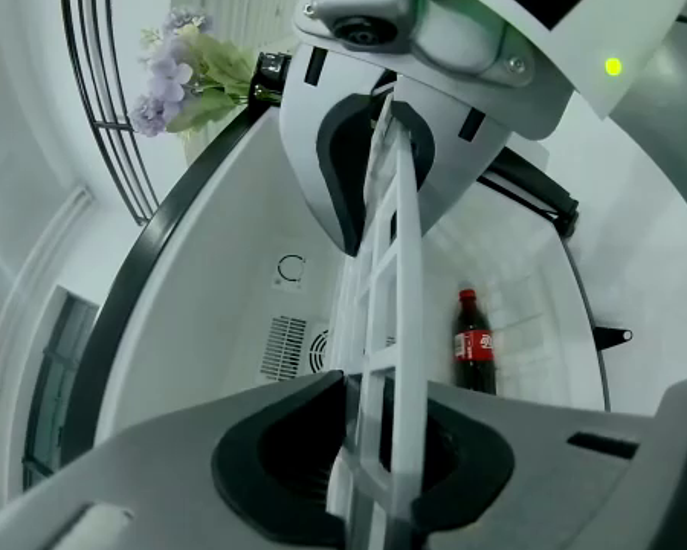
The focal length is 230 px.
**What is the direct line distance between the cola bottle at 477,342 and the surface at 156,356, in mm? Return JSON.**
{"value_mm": 382}

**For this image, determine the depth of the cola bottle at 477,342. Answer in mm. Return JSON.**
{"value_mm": 320}

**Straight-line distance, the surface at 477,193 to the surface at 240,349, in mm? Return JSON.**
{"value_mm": 368}

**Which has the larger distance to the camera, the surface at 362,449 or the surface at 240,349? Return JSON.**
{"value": "surface at 240,349"}

